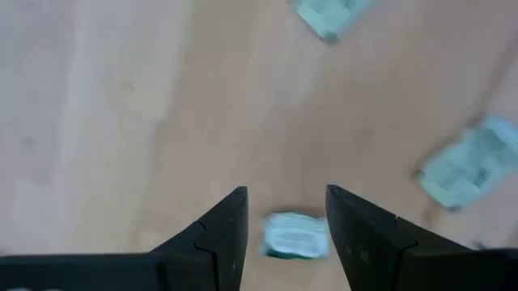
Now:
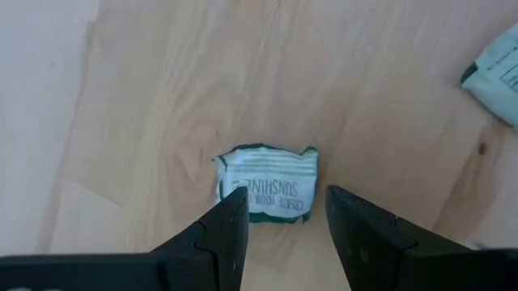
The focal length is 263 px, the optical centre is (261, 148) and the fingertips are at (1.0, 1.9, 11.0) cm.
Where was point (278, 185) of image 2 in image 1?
[303, 237]
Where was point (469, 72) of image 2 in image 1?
[419, 175]
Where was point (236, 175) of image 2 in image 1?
[275, 231]
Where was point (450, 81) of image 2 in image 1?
[405, 174]
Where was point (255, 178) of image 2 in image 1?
[288, 232]
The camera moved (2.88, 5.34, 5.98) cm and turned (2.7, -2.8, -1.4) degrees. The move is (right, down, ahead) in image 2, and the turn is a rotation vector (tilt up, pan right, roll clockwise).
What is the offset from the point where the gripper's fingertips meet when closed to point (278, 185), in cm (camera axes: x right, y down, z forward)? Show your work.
Same point in image 1: (303, 237)
Lens distortion: small
Without the rotation = (303, 237) rotated by (-2.7, 2.8, 1.4) degrees = (315, 253)
Shift in y = 253 − 185 = 68 px
Pixels from centre = 253 − 148 = 105 px
Depth = (focal length × move down − pixels from centre × move ahead) ÷ shift = (263 × 5.34 − 105 × 5.98) ÷ 68 = (1404.42 − 627.9) ÷ 68 = 776.52 ÷ 68 = 11.4 cm
Right of the camera = (x − centre x) × depth ÷ focal length = (278 − 261) × 11.4 ÷ 263 = 0.7 cm
Down from the camera = (y − centre y) × depth ÷ focal length = (185 − 148) × 11.4 ÷ 263 = 1.6 cm
Offset = (right, down, depth) − fingertips = (0.7, 1.6, 11.4) − (1.0, 1.9, 11.0) = (-0.3, -0.3, 0.4) cm
If I closed now, would that point be between the fingertips? maybe
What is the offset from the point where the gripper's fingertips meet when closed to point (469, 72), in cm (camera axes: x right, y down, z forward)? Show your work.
Same point in image 1: (419, 175)
Lens distortion: small
Without the rotation = (419, 175) rotated by (-2.7, 2.8, 1.4) degrees = (437, 193)
Shift in y = 193 − 72 = 121 px
Pixels from centre = 193 − 148 = 45 px
Depth = (focal length × move down − pixels from centre × move ahead) ÷ shift = (263 × 5.34 − 45 × 5.98) ÷ 121 = (1404.42 − 269.1) ÷ 121 = 1135.32 ÷ 121 = 9.4 cm
Right of the camera = (x − centre x) × depth ÷ focal length = (469 − 261) × 9.4 ÷ 263 = 7.4 cm
Down from the camera = (y − centre y) × depth ÷ focal length = (72 − 148) × 9.4 ÷ 263 = -2.7 cm
Offset = (right, down, depth) − fingertips = (7.4, -2.7, 9.4) − (1.0, 1.9, 11.0) = (6.4, -4.6, -1.6) cm
If I closed now, would that point be between the fingertips? no
